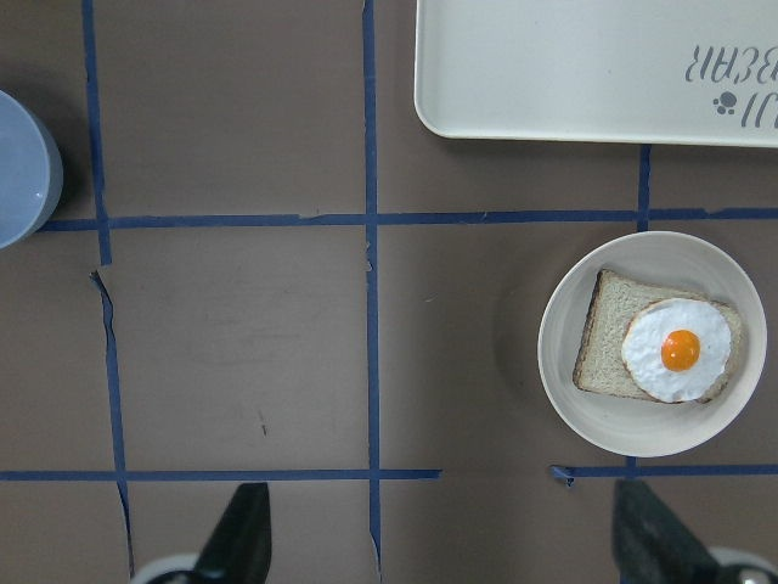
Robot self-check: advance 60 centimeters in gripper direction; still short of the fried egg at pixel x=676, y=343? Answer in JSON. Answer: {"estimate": false}
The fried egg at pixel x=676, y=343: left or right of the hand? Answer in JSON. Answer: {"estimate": "right"}
